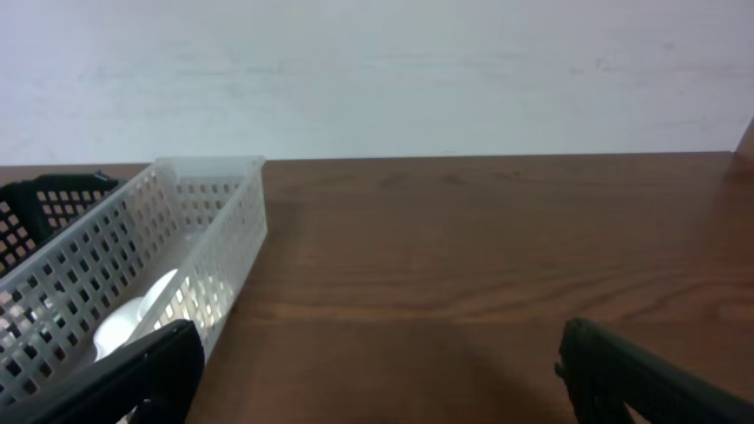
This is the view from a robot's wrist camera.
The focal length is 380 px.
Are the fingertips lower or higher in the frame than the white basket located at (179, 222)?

lower

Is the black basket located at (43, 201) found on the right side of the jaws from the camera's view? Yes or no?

no

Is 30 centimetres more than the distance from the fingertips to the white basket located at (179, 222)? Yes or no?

no

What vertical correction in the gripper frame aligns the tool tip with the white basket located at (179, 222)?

down: 11.8 centimetres

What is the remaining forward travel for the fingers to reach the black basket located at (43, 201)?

28.1 centimetres

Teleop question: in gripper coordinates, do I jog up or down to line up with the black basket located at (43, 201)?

down

